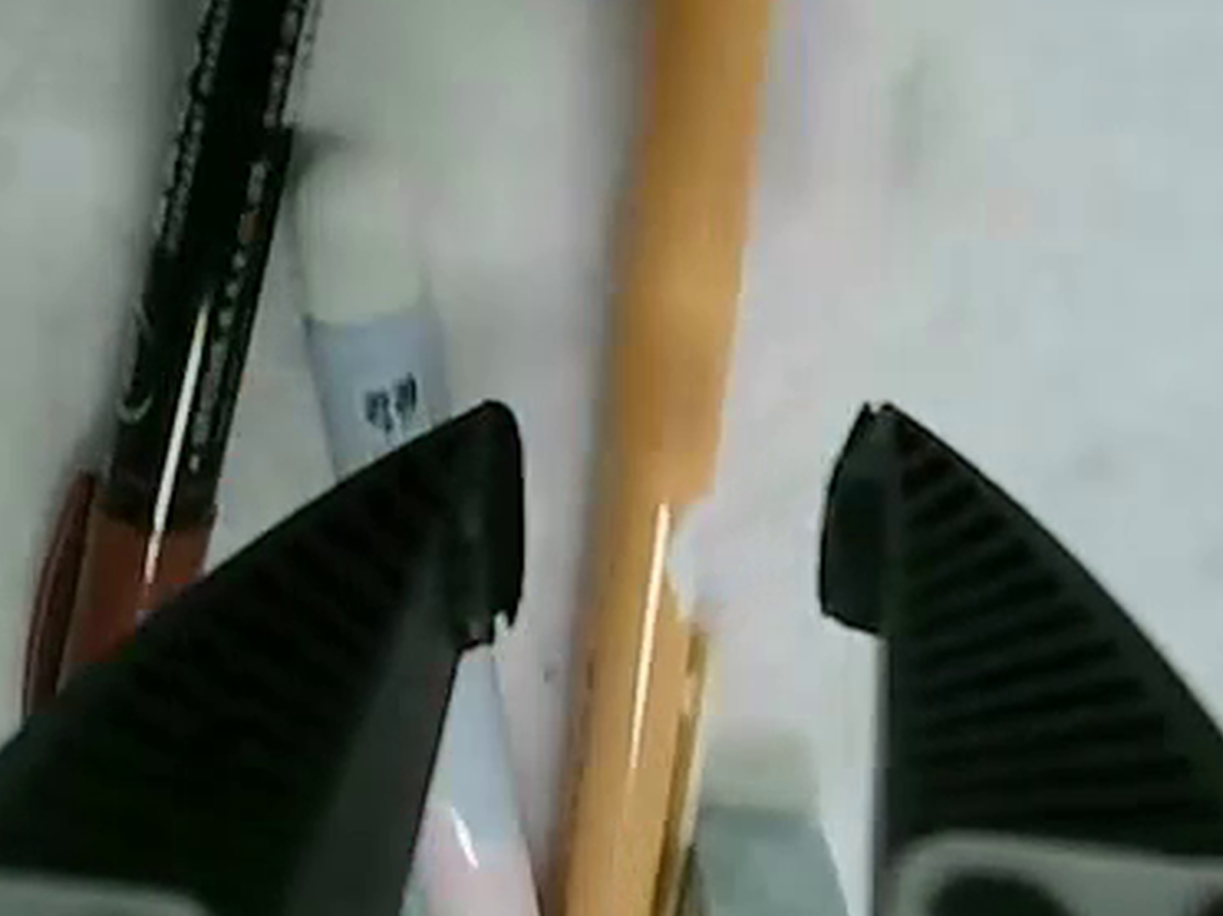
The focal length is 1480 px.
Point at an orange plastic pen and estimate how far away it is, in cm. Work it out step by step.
Position in the image: (674, 278)
Edges: (605, 387), (723, 399)
Apparent span = √((723 − 605)² + (399 − 387)²) = 119 px
Actual span ≈ 1.2 cm
Distance from the camera = focal length × actual span / apparent span = 1480 × 1.2 / 119 = 14.9 cm
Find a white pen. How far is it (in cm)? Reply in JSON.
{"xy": [367, 314], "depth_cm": 14.3}
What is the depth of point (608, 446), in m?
0.154
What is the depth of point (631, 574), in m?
0.155
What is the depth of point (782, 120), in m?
0.146
